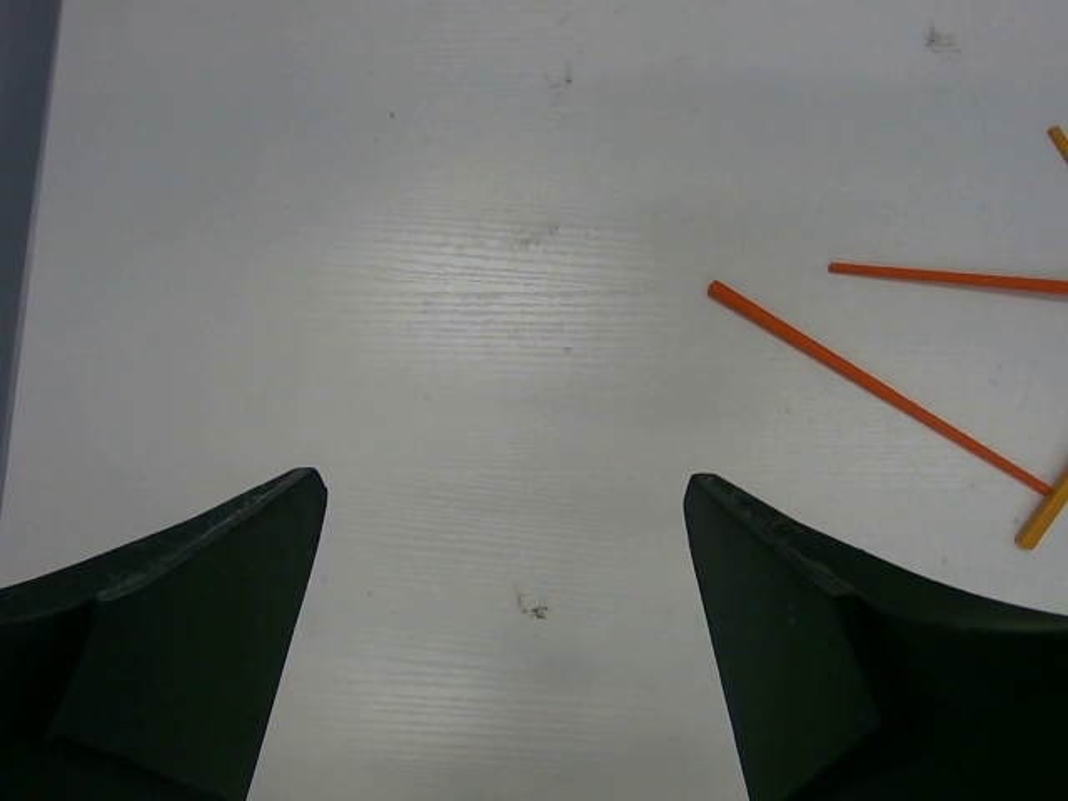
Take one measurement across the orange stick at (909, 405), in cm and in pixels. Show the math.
Real span ≈ 18.7 cm
Endpoints: (710, 286), (1050, 490)
Span in pixels = √((1050 - 710)² + (490 - 286)²) = 397 px
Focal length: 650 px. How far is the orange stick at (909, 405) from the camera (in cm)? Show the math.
Distance = focal length × real span / span in pixels = 650 × 18.7 / 397 = 30.6 cm
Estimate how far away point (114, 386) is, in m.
0.339
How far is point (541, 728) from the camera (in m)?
0.310
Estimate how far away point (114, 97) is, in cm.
35.7
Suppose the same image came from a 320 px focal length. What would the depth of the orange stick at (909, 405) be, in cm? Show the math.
Distance = focal length × real span / span in pixels = 320 × 18.7 / 397 = 15.1 cm
